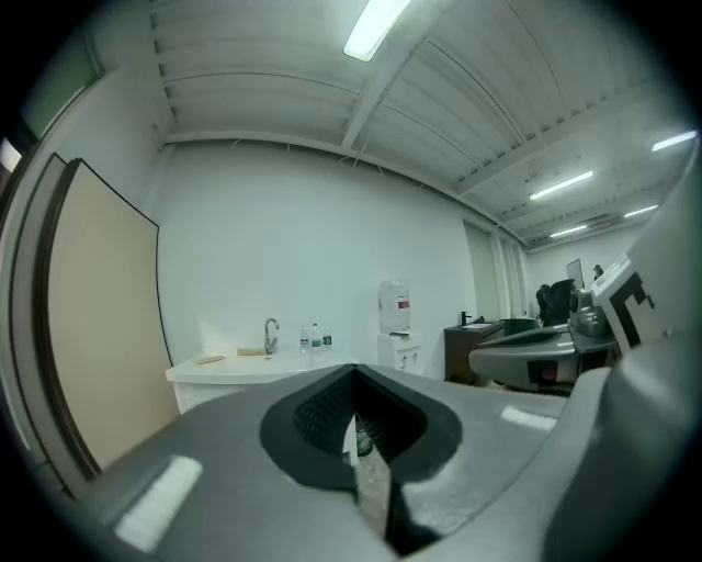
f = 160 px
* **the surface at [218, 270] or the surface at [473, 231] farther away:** The surface at [473, 231].
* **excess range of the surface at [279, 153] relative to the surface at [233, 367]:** 2.1 feet.
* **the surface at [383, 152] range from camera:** 5.5 feet.
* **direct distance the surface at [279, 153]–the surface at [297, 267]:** 4.1 feet.
